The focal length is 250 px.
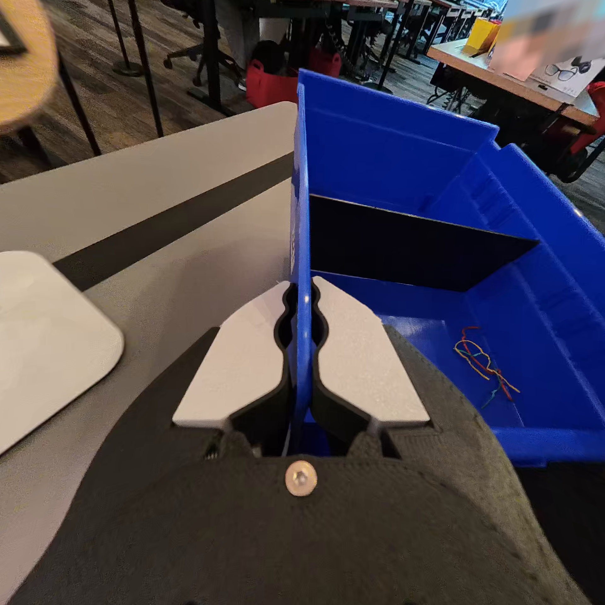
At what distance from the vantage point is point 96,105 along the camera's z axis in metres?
1.745

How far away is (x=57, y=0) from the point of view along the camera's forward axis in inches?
105.18

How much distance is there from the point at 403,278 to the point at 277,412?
0.209m

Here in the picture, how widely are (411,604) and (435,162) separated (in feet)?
1.129

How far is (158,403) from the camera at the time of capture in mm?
67

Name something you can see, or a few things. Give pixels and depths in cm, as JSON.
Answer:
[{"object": "grey table", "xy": [147, 183], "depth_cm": 33.1}, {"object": "black divider", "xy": [409, 245], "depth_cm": 20.9}, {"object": "large blue bin", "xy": [409, 170], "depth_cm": 28.9}]

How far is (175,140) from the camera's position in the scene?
398 millimetres

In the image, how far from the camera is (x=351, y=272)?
0.779 ft

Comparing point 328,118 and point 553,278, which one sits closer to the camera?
point 553,278

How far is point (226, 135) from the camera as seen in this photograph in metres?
0.436

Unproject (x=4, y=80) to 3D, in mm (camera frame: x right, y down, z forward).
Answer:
(-125, -93, 106)

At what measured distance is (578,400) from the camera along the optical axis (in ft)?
0.548

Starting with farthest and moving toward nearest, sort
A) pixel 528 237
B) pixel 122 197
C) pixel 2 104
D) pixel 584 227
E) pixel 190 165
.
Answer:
pixel 190 165
pixel 122 197
pixel 528 237
pixel 584 227
pixel 2 104

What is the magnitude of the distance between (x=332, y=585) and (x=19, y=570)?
21.5 cm

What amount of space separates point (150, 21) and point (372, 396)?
15.265 ft

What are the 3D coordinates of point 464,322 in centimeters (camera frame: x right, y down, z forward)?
(15.4, 1.9, 24.1)

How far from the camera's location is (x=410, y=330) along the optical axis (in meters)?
0.224

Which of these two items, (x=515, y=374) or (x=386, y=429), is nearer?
(x=386, y=429)
